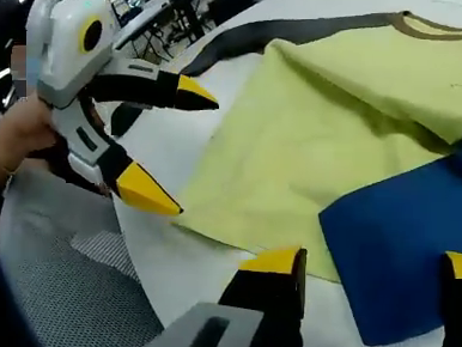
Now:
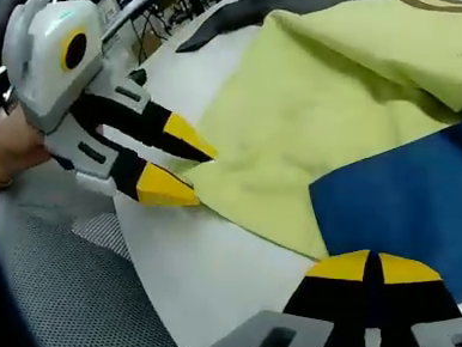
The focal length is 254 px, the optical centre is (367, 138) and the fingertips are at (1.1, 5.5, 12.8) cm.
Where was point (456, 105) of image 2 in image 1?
[450, 138]
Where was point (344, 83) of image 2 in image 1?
[343, 115]
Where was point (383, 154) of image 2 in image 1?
[384, 182]
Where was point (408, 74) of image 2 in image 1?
[404, 110]
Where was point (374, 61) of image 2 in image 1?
[371, 95]
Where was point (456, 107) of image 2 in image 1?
[450, 139]
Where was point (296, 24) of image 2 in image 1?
[295, 54]
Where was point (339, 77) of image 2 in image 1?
[338, 109]
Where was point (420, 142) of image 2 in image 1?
[418, 171]
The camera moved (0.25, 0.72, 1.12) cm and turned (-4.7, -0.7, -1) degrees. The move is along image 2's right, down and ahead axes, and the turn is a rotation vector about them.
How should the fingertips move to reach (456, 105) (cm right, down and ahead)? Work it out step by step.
In image 1: (450, 138)
Lens distortion: small
With the camera's turn undone = (450, 138) rotated by (4.7, 0.7, 1) degrees = (454, 119)
Parallax in y = 119 - 105 = 14 px
Pixels from centre = 119 - 138 = -19 px
Depth = (focal length * move down - pixels from centre * move ahead) / parallax = (254 * 0.72 - (-19) * 1.12) / 14 = (182.88 - (-21.28)) / 14 = 204.16 / 14 = 14.6 cm
Right of the camera: about 5.4 cm
Down from the camera: about -2.0 cm
Offset = (right, down, depth) - fingertips = (5.4, -2.0, 14.6) - (1.1, 5.5, 12.8) = (4.3, -7.5, 1.8) cm
Between the fingers? no
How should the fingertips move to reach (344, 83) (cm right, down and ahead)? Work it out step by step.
In image 1: (343, 115)
Lens distortion: too large to triangulate
Depth by eye: about 19.8 cm
Right of the camera = (x - centre x) * depth / focal length = (344 - 367) * 19.8 / 254 = -1.8 cm
Down from the camera = (y - centre y) * depth / focal length = (83 - 138) * 19.8 / 254 = -4.3 cm
Offset = (right, down, depth) - fingertips = (-1.8, -4.3, 19.8) - (1.1, 5.5, 12.8) = (-2.9, -9.8, 7.0) cm
Between the fingers? no
